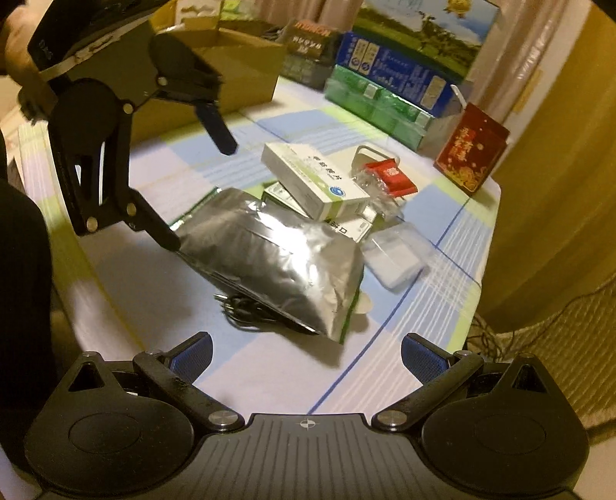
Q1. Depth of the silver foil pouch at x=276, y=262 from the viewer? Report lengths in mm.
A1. 234 millimetres

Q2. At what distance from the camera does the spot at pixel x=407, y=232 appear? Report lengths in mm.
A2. 384 millimetres

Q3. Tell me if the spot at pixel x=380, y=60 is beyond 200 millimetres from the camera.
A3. yes

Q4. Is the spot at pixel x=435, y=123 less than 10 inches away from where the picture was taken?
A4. no

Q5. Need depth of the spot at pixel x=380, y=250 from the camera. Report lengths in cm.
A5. 34.6 centimetres

